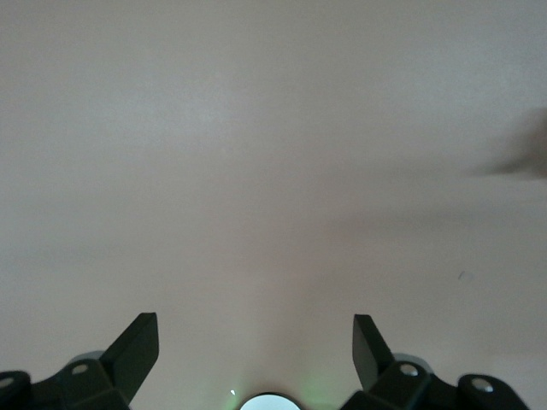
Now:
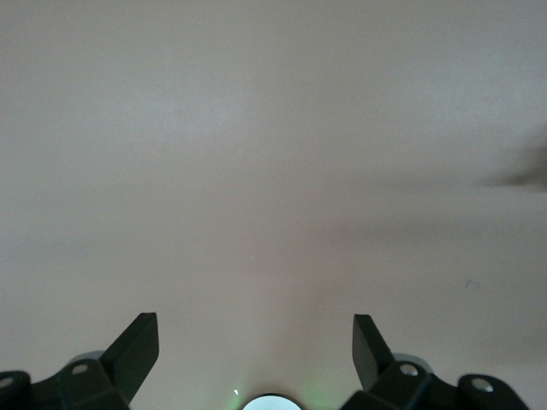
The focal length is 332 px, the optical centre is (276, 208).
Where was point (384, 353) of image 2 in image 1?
on the gripper
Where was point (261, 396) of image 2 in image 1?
[258, 395]
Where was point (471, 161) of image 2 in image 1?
[458, 150]
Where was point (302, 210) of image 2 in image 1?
[289, 208]
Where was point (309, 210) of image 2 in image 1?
[297, 207]
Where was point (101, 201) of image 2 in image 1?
[88, 207]
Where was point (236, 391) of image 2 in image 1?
[233, 391]
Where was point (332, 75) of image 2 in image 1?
[313, 69]
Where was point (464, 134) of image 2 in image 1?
[450, 123]
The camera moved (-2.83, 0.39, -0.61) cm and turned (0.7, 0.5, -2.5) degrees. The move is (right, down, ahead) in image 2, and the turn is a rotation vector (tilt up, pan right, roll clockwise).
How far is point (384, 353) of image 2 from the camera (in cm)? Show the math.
Same point in image 1: it moves with the camera, so can't triangulate
Estimated depth ≈ 11.5 cm
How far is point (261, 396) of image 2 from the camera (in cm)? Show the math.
Same point in image 1: (258, 395)
Lens distortion: small
Without the rotation = (258, 395) rotated by (-0.7, -0.5, 2.5) degrees = (247, 399)
Parallax in x = 247 - 261 = -14 px
Pixels from centre = 247 - 276 = -29 px
Depth = (focal length × move right - pixels from centre × move ahead) / parallax = (332 × (-2.83) - (-29) × (-0.61)) / (-14) = (-939.56 - 17.69) / (-14) = -957.25 / (-14) = 68.4 cm
